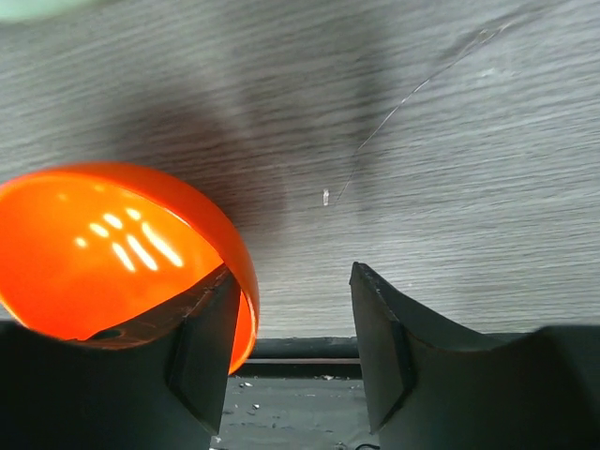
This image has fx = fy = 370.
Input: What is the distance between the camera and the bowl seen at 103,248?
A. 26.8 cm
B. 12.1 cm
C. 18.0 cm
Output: C
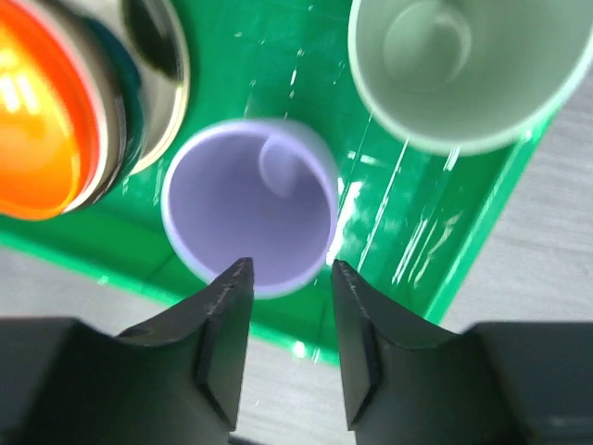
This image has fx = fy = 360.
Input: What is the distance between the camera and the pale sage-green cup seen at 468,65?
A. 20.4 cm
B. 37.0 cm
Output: A
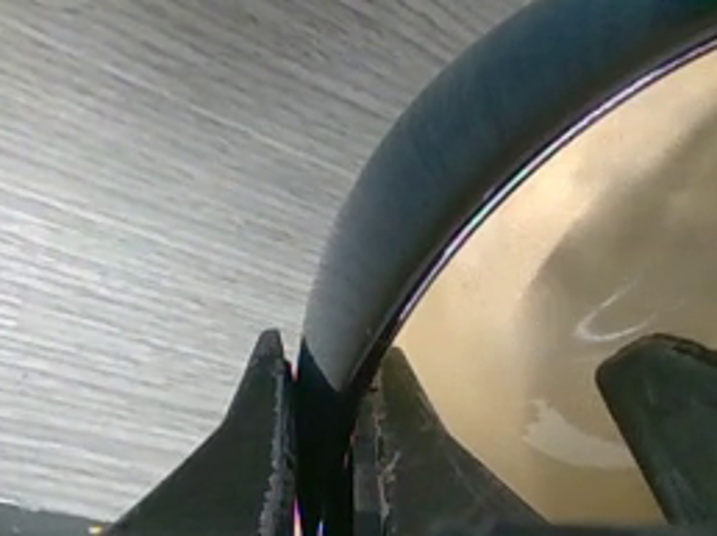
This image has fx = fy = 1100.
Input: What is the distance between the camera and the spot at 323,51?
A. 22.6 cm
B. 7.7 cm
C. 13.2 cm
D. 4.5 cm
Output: A
